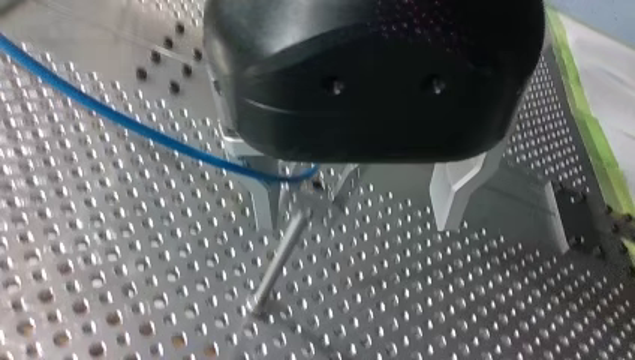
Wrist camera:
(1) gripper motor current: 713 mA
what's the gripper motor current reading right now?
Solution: 713 mA
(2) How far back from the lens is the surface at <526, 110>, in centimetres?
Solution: roughly 64.1 centimetres
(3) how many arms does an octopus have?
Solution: an octopus has eight arms.
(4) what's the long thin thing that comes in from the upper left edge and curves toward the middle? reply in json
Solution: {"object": "blue cable or tube"}
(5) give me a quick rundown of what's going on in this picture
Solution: a dark gripper with pale fingers is hovering over a metal surface covered in rows of holes. a blue cable runs in from the left and ends near a thin metal rod around the middle. there's some yellow-green tape along the right side.
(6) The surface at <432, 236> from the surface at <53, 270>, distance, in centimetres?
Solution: roughly 29.5 centimetres
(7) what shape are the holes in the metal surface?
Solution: they're round.
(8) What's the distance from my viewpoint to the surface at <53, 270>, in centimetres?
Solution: roughly 27.7 centimetres
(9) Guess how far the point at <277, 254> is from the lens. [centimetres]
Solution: roughly 26.7 centimetres
